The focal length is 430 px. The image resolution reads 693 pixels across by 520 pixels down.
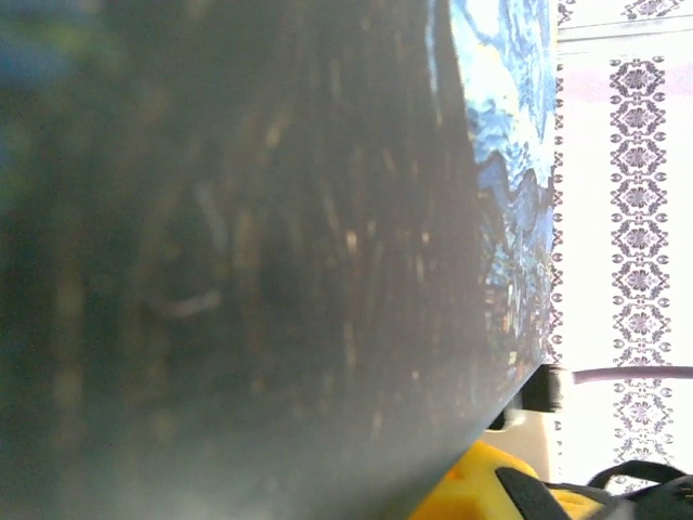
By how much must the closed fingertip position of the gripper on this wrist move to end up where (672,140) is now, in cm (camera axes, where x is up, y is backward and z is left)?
(21.0, -50.8, -47.6)

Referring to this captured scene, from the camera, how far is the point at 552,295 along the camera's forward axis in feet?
2.016

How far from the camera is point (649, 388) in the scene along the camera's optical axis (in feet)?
1.867

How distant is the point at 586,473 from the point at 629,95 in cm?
54.6

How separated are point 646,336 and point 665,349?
26mm

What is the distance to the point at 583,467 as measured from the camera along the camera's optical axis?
576mm

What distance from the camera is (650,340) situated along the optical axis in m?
0.576

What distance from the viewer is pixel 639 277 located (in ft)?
1.935

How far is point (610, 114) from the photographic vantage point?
0.628 metres

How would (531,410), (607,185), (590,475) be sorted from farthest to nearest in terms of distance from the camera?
(607,185), (590,475), (531,410)

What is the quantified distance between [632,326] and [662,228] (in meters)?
0.145

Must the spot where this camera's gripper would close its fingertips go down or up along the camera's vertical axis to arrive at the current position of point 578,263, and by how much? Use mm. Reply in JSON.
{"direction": "up", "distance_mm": 34}

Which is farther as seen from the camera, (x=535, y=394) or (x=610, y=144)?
(x=610, y=144)

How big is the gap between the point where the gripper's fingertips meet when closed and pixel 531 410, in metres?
0.152

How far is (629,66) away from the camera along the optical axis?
0.629 m

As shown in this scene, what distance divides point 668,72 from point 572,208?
240 millimetres

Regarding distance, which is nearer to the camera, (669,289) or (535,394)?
(535,394)

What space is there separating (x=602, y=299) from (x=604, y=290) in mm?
13

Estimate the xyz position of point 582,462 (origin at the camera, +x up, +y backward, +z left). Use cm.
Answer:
(-27.2, -57.7, -33.3)

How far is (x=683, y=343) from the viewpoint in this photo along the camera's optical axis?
0.566 m

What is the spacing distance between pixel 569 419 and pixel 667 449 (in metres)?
0.120

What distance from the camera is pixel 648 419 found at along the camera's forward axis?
565 millimetres

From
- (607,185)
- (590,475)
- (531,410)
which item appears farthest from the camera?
(607,185)

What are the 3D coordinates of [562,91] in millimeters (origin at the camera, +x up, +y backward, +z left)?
(265, -650, -344)

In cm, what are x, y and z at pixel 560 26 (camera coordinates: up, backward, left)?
(35.4, -63.0, -33.1)

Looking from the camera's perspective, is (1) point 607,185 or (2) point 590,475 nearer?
(2) point 590,475
